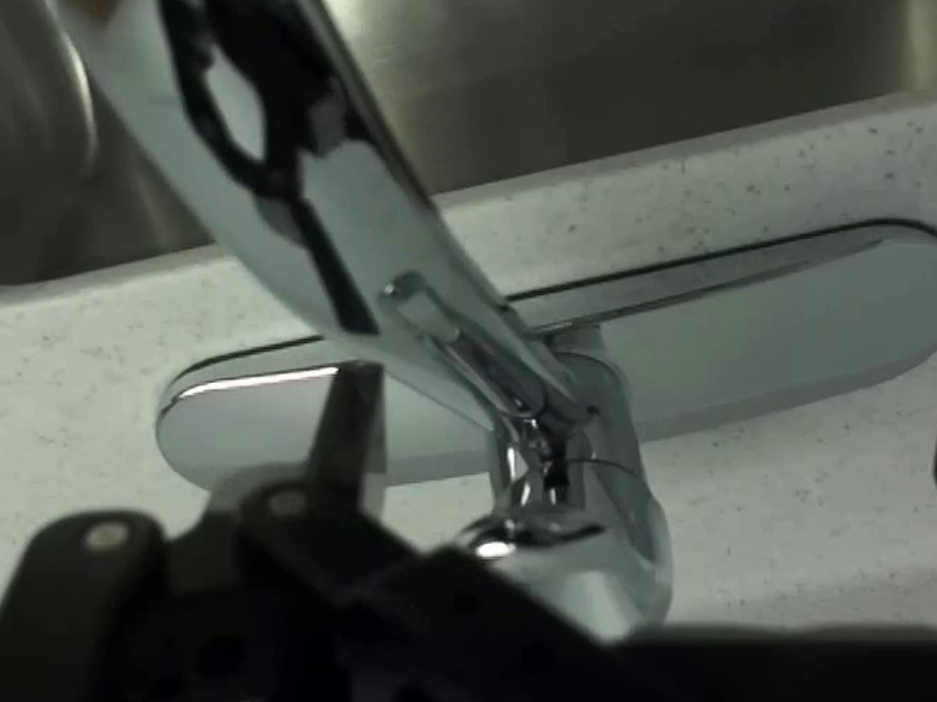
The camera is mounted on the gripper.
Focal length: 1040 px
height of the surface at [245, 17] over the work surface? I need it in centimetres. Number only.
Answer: 15.0
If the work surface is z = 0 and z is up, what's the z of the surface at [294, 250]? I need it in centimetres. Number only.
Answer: 14.2
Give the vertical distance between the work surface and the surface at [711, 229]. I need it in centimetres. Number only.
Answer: 0.0
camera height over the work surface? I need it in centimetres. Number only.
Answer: 25.1
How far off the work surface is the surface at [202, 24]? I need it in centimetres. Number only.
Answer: 15.1
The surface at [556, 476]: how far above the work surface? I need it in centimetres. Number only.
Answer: 6.5
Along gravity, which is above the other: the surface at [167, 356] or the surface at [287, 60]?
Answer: surface at [287, 60]
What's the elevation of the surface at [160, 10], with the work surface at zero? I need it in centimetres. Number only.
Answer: 15.1
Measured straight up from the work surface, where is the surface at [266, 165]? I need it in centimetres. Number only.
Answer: 14.8
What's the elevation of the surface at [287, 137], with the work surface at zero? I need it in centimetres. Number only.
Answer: 14.9
